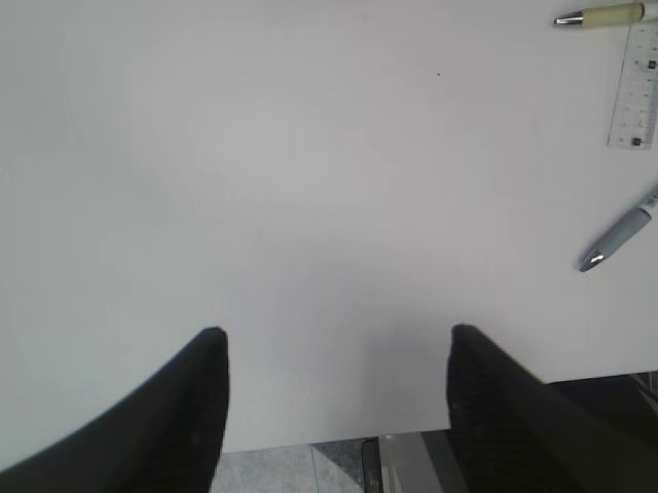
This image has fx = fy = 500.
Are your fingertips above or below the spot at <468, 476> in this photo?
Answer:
above
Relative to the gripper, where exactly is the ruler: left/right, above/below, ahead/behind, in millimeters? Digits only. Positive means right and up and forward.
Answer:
(201, 30, 249)
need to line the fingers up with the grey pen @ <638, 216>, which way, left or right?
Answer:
right
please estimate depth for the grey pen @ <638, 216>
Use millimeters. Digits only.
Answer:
336
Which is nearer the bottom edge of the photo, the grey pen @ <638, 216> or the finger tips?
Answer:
the finger tips
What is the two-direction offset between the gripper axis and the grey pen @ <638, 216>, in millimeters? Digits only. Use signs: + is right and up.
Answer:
(200, -39)
